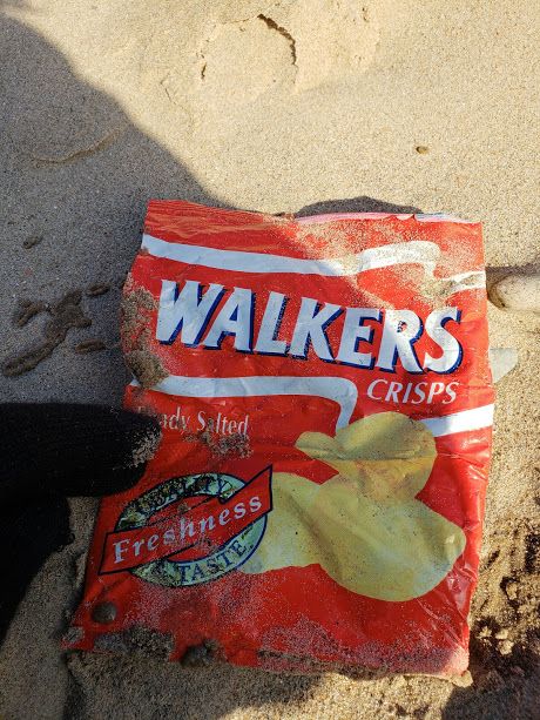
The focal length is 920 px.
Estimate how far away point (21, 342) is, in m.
0.363
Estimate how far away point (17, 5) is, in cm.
43.7
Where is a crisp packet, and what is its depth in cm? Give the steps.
Position in the image: (302, 444)
Edges: (263, 666), (337, 215)
Apparent size = √((337 - 263)² + (666 - 215)²) = 457 px
Physical size ≈ 16.5 cm
Depth = focal length × physical size / apparent size = 920 × 16.5 / 457 = 33.2 cm
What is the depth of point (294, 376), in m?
0.336
